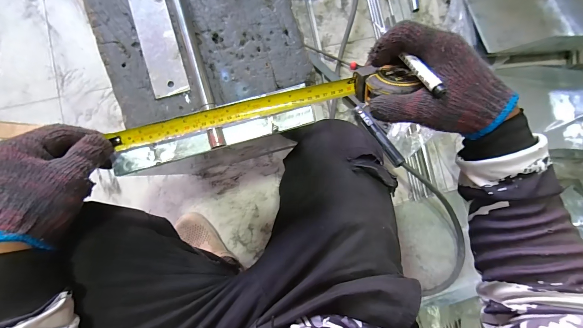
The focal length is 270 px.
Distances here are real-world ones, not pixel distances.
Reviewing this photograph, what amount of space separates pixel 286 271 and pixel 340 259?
76 millimetres

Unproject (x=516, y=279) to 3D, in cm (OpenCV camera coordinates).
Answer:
(22.6, 11.5, 26.9)

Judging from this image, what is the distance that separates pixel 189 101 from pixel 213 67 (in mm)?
54

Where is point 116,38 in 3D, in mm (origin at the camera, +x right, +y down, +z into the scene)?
(-220, -158, 338)

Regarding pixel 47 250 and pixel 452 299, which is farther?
pixel 452 299

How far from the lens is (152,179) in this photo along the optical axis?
2.316 ft

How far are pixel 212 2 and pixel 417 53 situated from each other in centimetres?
26.4

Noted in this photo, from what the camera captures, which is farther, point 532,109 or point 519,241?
point 532,109

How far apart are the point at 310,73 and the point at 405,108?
5.65 inches

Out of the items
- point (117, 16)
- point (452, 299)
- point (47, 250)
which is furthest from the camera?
point (452, 299)

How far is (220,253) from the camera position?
0.639 meters

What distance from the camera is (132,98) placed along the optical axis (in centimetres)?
33.2

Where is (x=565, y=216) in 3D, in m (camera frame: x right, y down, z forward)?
(0.261, 0.050, 0.256)

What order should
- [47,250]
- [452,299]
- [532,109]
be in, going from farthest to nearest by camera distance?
[532,109], [452,299], [47,250]

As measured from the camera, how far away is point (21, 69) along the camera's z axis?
27.57 inches

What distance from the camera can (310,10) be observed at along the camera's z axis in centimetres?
77.9

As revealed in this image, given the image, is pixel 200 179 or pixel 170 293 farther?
pixel 200 179

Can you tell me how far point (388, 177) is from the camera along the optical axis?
463 millimetres

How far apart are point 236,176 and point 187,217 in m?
0.161

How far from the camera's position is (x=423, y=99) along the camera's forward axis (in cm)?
25.6

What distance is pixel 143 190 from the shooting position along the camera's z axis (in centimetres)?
71.0

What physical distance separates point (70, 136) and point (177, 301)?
0.233 metres

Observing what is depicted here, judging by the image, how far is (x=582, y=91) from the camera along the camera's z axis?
2.532 ft
